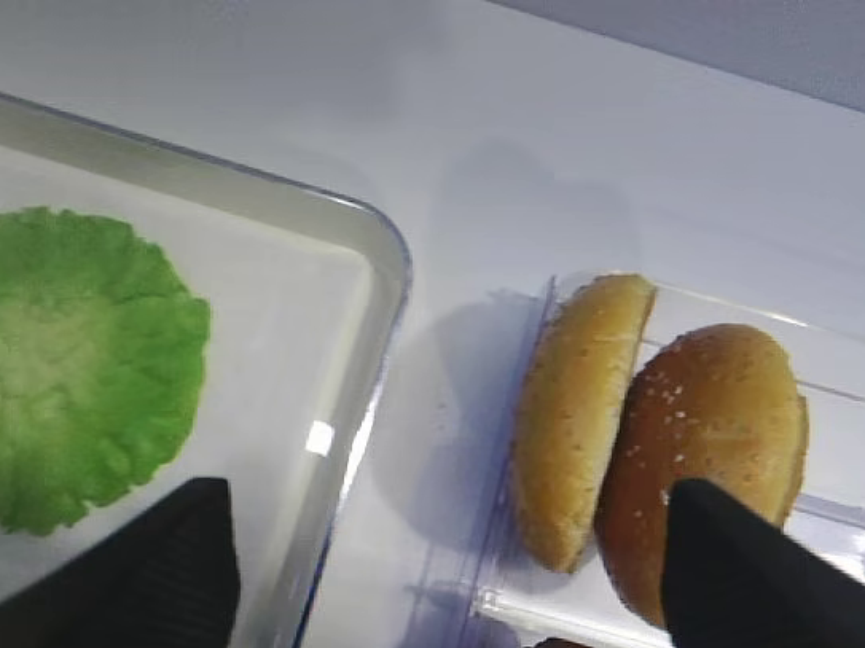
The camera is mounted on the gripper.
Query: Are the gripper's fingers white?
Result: No, the gripper's fingers are black.
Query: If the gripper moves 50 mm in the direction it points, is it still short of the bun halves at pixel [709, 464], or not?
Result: yes
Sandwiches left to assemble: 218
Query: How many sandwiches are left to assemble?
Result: There are 218 sandwiches left to assemble.
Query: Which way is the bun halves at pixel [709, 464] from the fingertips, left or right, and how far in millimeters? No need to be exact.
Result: right 67
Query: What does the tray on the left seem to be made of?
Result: Clear plastic
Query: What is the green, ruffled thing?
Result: It looks like a piece of lettuce, possibly a toy one.
